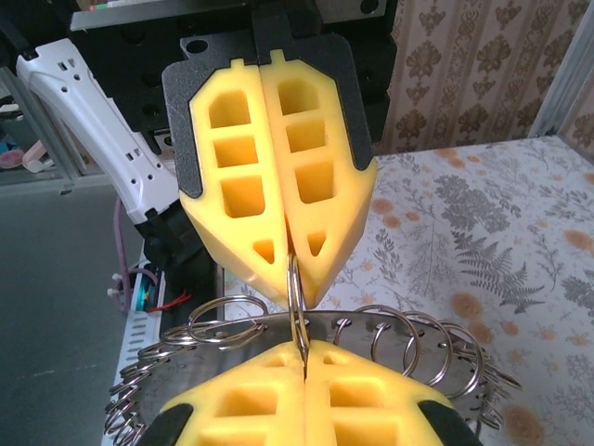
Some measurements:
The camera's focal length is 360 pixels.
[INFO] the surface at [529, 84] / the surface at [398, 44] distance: 32.0 centimetres
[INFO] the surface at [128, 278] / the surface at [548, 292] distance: 58.5 centimetres
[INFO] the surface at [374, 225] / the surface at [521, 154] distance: 37.3 centimetres
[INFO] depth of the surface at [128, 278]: 51.0 centimetres
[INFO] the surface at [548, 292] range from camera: 49.3 centimetres
